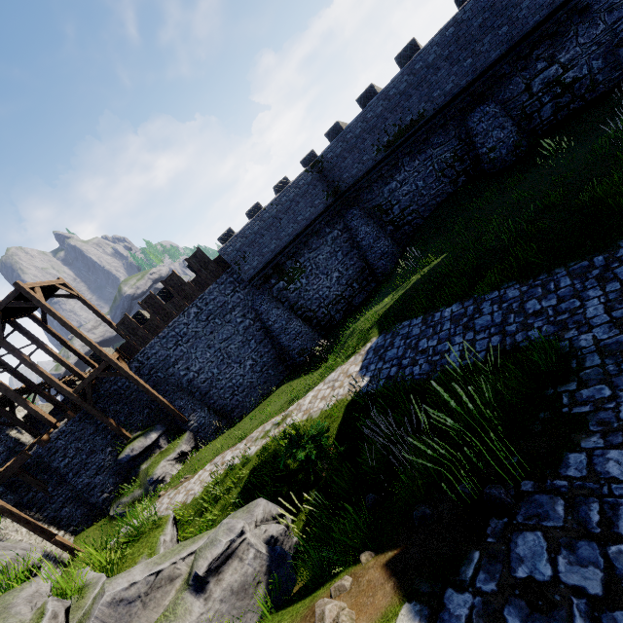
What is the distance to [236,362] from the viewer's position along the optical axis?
20969 mm

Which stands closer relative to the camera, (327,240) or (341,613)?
(341,613)

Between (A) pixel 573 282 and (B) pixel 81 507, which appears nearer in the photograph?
(A) pixel 573 282

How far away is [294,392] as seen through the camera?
14836mm

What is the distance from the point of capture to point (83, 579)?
200 inches

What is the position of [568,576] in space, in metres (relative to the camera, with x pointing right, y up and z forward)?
(1.97, -2.04, 2.39)

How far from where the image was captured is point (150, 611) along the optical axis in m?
4.22

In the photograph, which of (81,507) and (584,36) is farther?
(81,507)

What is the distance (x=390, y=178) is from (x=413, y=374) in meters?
14.5

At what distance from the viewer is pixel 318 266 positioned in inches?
829

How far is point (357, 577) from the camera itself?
135 inches

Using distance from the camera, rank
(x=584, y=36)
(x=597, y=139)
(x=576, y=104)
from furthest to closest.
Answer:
(x=576, y=104)
(x=584, y=36)
(x=597, y=139)

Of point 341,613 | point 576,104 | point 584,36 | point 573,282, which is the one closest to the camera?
point 341,613

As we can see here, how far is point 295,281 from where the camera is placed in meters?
20.9

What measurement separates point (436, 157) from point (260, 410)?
56.1ft

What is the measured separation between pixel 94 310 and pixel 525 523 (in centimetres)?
2477

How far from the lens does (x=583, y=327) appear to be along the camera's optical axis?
5590 millimetres

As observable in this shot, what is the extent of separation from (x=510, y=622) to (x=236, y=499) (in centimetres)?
850

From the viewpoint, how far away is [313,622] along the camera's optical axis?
313 cm

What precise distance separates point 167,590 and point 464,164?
2018 centimetres

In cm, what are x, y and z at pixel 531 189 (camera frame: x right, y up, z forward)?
(813, 451, 1149)

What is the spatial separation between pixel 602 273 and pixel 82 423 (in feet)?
80.3

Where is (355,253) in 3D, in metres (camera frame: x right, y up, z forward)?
(3.05, 3.98, 21.42)
